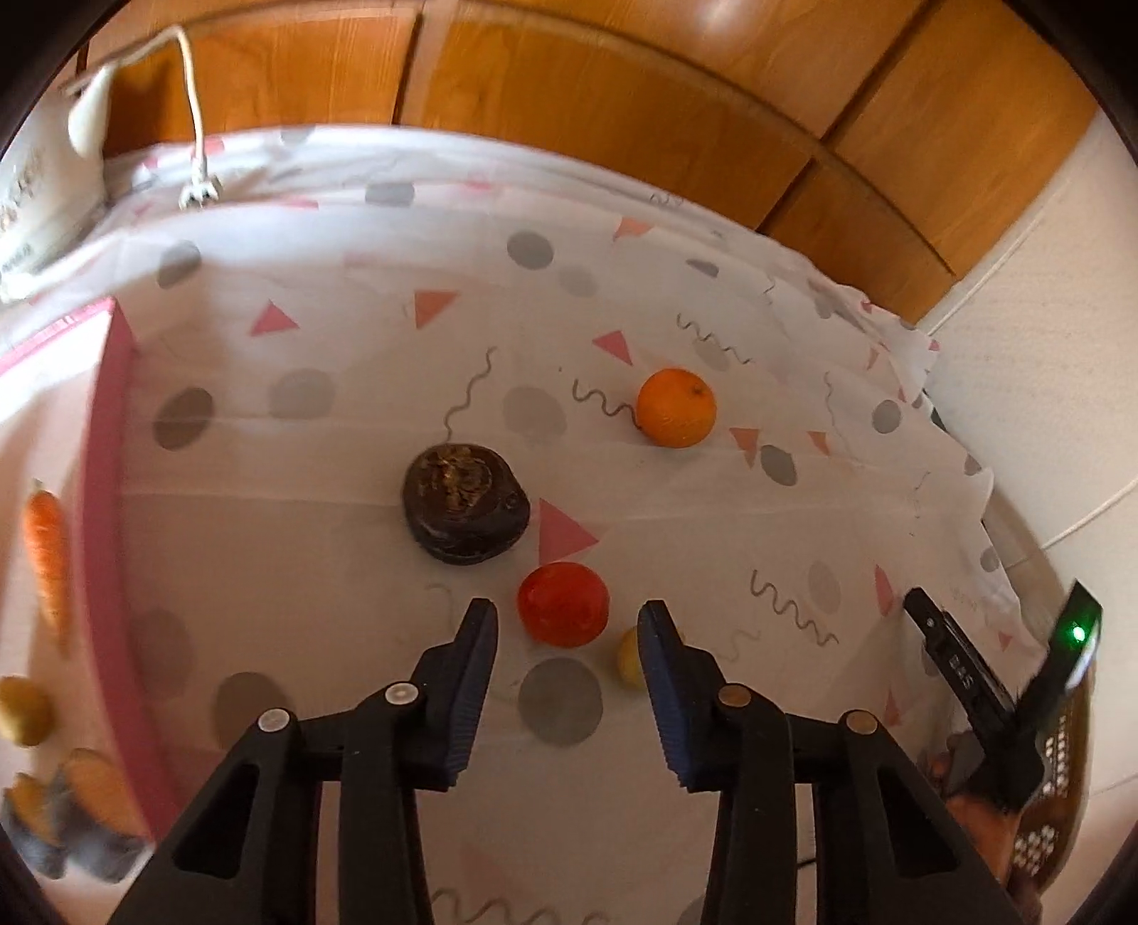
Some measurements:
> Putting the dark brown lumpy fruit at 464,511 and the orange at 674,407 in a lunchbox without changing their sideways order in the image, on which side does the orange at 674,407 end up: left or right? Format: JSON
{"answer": "right"}
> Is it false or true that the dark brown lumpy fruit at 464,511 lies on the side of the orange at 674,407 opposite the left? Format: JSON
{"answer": "false"}
